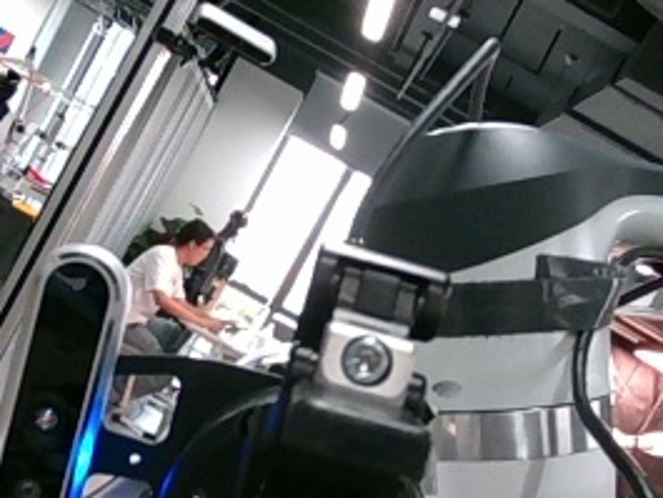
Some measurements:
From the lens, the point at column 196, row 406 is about 9 inches away.
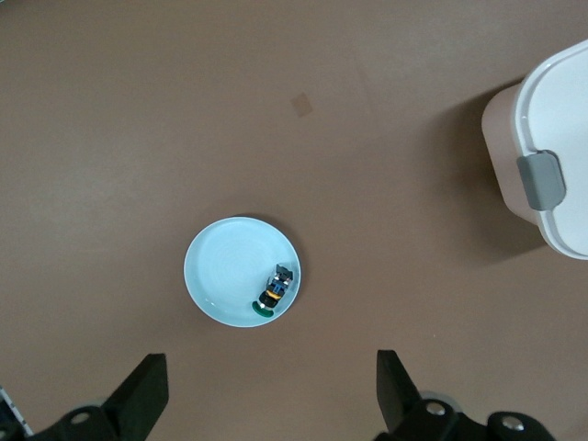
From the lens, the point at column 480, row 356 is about 24 inches away.
